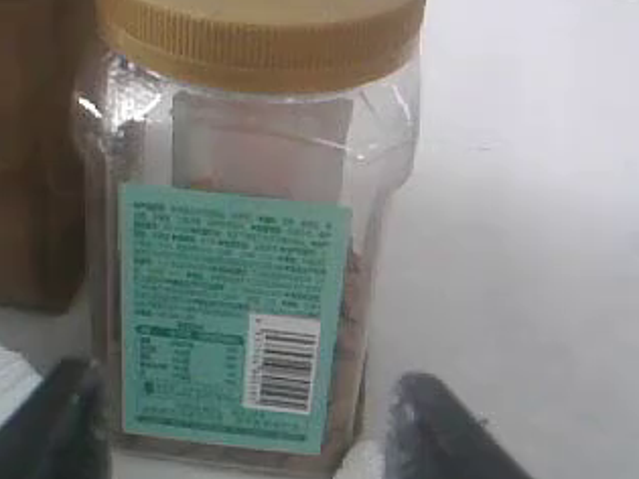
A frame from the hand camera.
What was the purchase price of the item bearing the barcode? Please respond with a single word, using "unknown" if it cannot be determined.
Unknown
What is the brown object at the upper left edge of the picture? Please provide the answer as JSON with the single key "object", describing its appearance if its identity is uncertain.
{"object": "brown box-like object"}
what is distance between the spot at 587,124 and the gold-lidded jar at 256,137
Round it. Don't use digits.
Thirty-two centimetres.
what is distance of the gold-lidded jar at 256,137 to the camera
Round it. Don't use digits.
Twenty-five centimetres.
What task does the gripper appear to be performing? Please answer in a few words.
Apparently approaching a jar to grasp it
